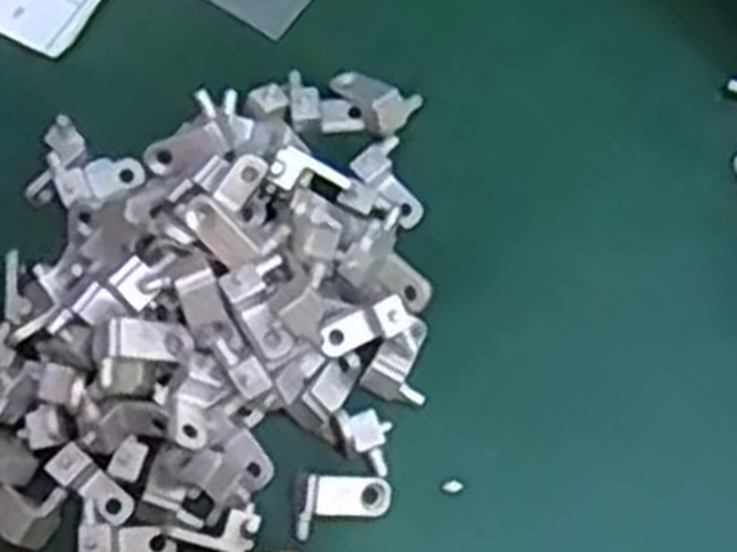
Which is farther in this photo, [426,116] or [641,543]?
[426,116]

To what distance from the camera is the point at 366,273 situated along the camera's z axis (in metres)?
0.307

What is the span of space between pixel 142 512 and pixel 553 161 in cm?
15.0

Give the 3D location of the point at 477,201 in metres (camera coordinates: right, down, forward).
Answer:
(0.031, -0.021, 0.335)

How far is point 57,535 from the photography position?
0.995 feet

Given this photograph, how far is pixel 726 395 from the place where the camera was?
0.316 metres

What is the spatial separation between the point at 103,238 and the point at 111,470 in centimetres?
6.0

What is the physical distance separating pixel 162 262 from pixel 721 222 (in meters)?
0.155

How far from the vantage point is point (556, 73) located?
0.352m

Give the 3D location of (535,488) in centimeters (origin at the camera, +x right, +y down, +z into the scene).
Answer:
(4.4, 5.6, 30.8)

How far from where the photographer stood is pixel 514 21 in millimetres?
359

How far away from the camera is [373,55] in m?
0.353

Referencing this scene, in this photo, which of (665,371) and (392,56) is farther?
(392,56)

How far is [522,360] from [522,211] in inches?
1.75

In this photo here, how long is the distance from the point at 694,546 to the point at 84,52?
0.222m

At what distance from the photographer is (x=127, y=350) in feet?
0.961

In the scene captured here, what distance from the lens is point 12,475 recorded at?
0.996ft

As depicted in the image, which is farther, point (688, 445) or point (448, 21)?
point (448, 21)

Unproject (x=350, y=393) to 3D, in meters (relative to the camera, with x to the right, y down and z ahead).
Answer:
(-0.005, 0.031, 0.312)

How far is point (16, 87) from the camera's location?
0.348 metres

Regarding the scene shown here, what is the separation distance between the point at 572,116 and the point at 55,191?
0.487ft
